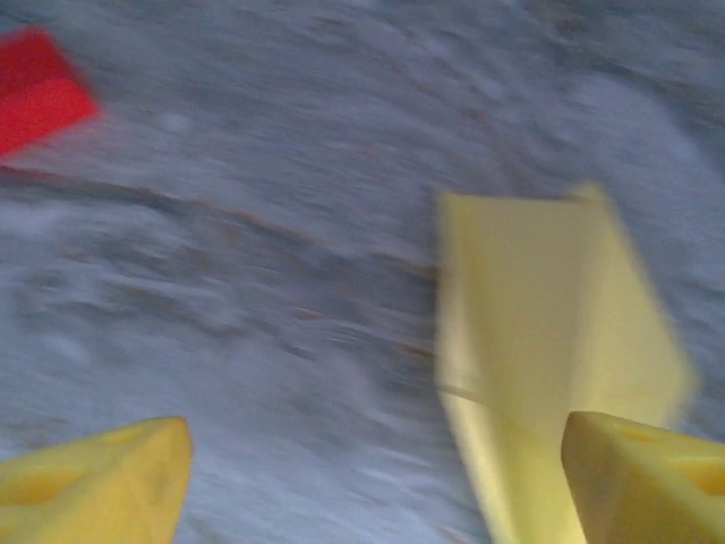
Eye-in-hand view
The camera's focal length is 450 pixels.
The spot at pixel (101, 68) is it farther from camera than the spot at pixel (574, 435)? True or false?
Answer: True.
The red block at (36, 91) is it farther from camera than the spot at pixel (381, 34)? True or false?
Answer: False.
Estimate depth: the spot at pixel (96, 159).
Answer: Around 0.212 m.
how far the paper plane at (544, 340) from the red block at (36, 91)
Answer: Around 0.251 m.
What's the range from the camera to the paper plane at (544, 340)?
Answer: Around 0.212 m.
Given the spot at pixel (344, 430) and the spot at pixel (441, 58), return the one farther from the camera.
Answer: The spot at pixel (441, 58).
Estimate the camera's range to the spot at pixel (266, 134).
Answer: Around 0.220 m.
